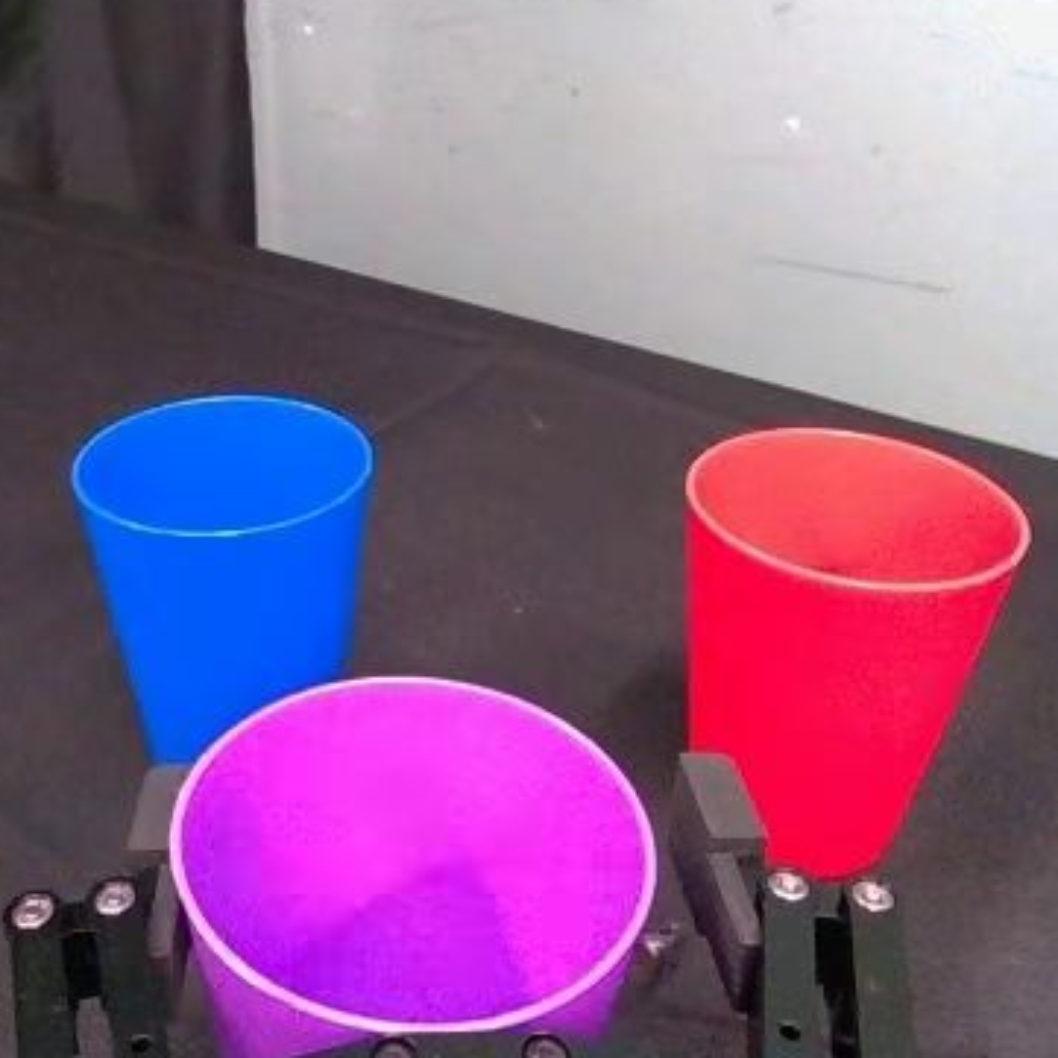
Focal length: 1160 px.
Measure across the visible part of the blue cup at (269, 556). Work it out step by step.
Actual span: about 5.5 cm
Edges: (107, 601), (362, 531)
Span in the image = sqrt((362 - 107)^2 + (601 - 531)^2) = 264 px
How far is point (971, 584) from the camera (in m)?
0.203
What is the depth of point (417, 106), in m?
0.885
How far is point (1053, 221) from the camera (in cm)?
64.1
